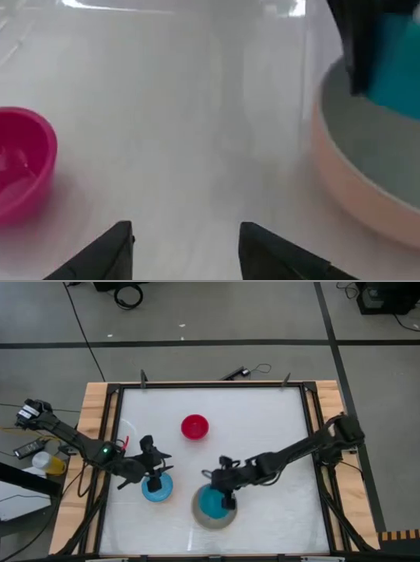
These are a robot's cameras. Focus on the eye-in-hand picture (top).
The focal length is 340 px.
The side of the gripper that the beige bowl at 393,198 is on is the right.
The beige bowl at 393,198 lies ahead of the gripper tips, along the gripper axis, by 8.4cm.
